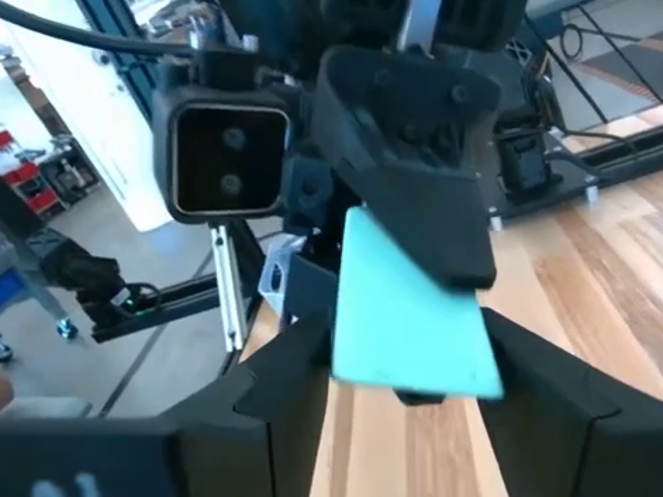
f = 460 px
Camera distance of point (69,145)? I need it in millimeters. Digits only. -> 4399
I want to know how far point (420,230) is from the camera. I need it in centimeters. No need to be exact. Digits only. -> 10
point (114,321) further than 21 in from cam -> yep
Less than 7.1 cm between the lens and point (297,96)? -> nope
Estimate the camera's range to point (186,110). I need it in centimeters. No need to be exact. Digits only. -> 16
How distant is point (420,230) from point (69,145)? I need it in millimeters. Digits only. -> 5040
